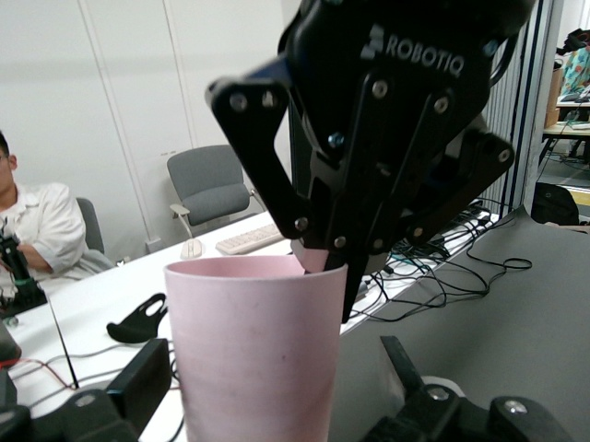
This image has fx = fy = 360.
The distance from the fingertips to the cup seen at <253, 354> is 0.054 m.
